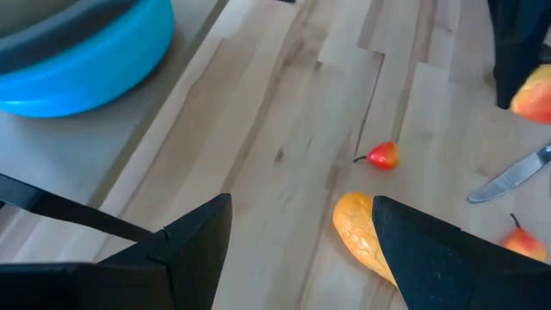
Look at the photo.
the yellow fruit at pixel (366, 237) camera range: 0.24m
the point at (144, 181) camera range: 0.32m
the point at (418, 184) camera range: 0.31m
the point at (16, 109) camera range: 0.16m
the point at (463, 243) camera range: 0.07m
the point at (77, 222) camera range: 0.16m
